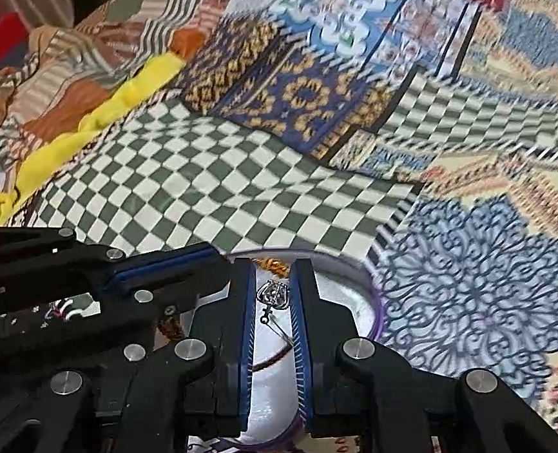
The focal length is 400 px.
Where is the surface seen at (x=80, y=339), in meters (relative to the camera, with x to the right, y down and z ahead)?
(-0.062, 0.038, 0.113)

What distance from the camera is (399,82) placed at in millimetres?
348

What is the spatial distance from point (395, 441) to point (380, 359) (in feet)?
0.072

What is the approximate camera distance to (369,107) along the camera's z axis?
1.103ft

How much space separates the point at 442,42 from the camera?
14.34 inches

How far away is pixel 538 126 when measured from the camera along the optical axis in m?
0.256

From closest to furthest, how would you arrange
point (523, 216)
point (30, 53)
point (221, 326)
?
point (221, 326) → point (523, 216) → point (30, 53)

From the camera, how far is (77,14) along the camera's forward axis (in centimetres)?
142.0

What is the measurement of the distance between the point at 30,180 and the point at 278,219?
12.00 inches

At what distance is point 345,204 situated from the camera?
24.4cm

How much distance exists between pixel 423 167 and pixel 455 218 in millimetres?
63

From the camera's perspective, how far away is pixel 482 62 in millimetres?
356

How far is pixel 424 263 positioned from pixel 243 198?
0.126m

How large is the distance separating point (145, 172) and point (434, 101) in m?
0.258

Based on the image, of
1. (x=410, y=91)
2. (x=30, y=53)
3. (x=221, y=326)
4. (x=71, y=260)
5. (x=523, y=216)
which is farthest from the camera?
(x=30, y=53)

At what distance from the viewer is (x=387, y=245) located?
0.698ft

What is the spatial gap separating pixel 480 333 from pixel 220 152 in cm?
21.1

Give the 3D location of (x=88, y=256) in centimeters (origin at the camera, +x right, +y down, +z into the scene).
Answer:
(-7.8, 1.4, 15.2)

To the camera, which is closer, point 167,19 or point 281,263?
point 281,263

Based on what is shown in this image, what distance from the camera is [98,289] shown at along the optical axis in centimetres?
14.5

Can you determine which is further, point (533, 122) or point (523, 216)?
point (533, 122)

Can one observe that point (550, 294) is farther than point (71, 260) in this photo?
Yes

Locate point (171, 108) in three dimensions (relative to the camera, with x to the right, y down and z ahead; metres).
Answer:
(-0.096, -0.104, 0.335)
